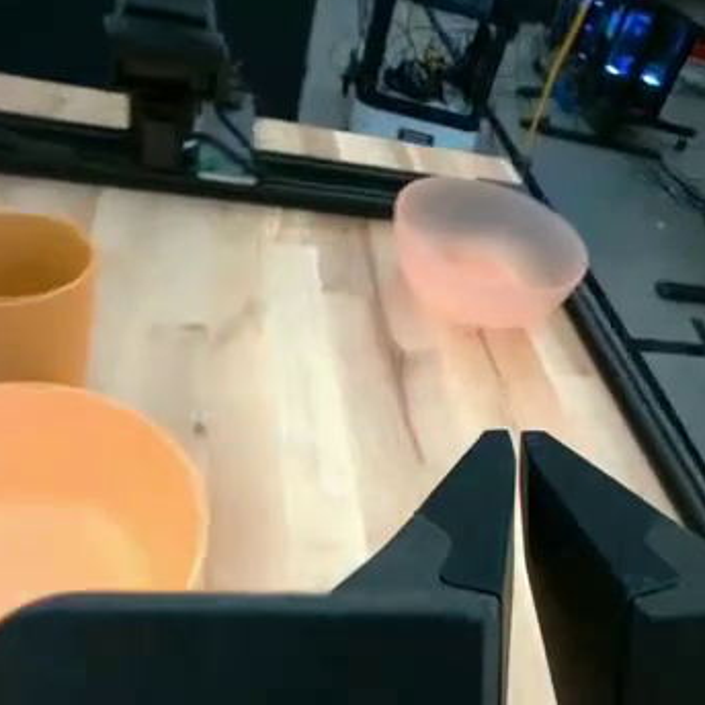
(1) For a narrow frame that holds only half the photo, left or right, which half should go in so the orange cup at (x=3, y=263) is excluded?
a) left
b) right
Solution: b
(2) If an object sitting exactly at the photo's centre swapped places with the orange cup, which way would that object move, right or left?
a) left
b) right
Solution: a
